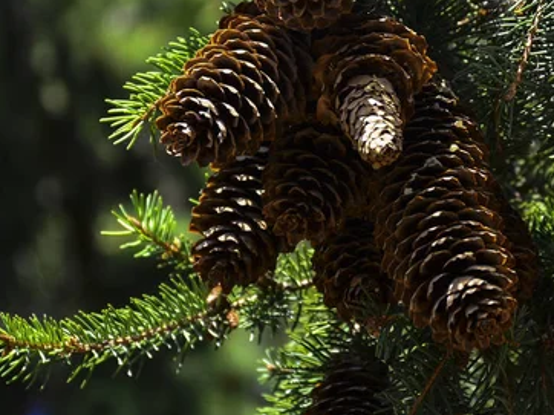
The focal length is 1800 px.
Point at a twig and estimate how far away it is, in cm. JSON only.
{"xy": [143, 336], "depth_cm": 72.2}
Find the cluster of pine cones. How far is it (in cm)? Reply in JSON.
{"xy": [342, 150], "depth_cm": 66.6}
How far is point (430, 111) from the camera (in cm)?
67.2
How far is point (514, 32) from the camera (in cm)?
68.5
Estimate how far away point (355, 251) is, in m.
0.68
